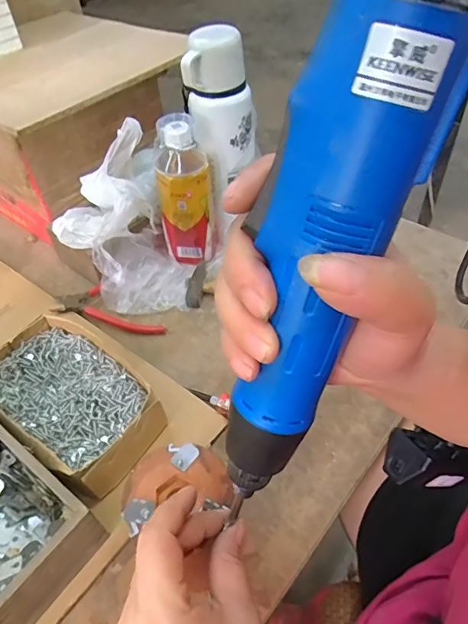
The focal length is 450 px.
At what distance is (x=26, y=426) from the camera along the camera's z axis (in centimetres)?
41.5

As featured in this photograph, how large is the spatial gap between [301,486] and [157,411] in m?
0.15

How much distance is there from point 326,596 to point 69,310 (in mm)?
453

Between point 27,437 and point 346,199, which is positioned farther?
point 27,437

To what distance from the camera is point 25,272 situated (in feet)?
2.07

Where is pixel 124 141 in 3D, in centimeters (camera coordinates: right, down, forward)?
(-13.2, -20.5, 54.2)

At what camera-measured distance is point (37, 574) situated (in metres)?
0.32

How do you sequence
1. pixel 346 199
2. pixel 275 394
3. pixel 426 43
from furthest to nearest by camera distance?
pixel 275 394 > pixel 346 199 > pixel 426 43

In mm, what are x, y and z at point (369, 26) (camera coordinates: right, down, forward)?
(36, -76, 120)

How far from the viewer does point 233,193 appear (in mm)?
162

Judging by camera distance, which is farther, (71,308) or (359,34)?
(71,308)

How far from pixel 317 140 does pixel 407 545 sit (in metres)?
0.53

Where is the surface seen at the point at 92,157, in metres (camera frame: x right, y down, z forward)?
(-0.187, -0.204, 0.596)

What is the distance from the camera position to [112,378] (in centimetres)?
43.8

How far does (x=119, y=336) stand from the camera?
535 millimetres

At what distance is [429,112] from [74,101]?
0.47 metres

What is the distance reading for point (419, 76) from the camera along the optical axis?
122 mm

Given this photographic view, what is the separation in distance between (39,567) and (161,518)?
15.8 centimetres

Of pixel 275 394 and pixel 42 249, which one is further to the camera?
pixel 42 249

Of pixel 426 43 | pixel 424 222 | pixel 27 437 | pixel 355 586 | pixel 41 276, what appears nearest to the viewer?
pixel 426 43

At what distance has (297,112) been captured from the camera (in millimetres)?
141

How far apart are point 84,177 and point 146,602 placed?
50.7 centimetres

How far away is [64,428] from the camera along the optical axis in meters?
0.42
